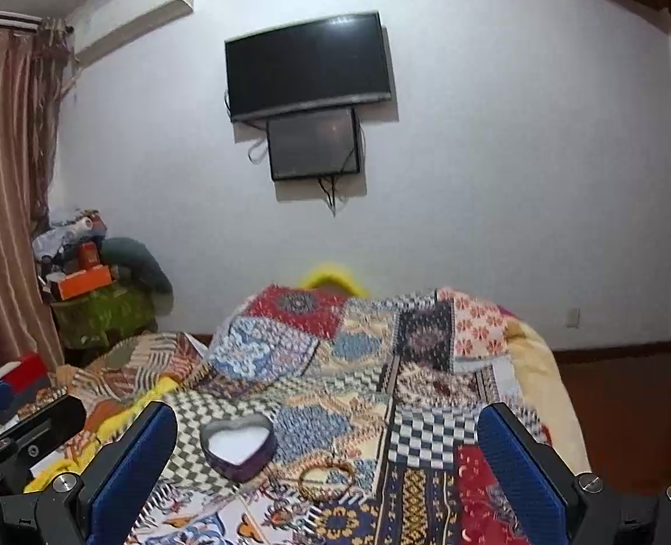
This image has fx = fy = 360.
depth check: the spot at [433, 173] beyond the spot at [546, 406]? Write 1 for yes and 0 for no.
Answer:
1
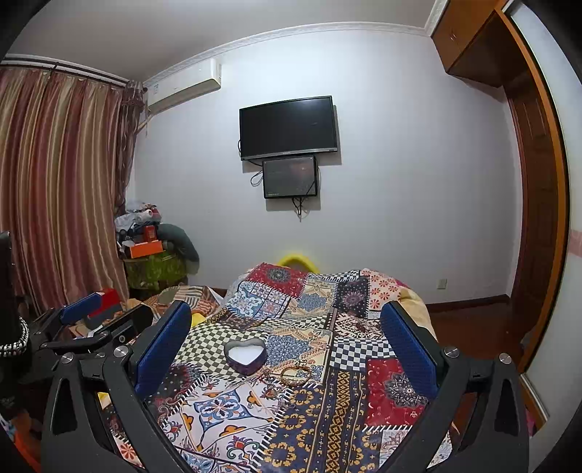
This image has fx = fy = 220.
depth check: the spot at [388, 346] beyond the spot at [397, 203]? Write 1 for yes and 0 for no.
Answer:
0
